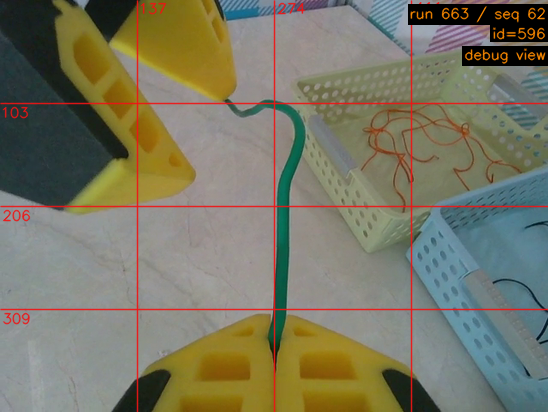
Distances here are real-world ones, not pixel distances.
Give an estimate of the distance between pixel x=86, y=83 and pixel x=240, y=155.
roughly 345 mm
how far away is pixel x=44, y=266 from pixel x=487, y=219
roughly 466 mm
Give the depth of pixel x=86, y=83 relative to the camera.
roughly 80 mm
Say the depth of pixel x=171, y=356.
roughly 69 mm
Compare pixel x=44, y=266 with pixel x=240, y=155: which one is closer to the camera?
pixel x=44, y=266
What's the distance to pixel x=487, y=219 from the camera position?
roughly 379 mm
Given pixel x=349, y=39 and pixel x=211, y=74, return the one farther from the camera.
pixel x=349, y=39
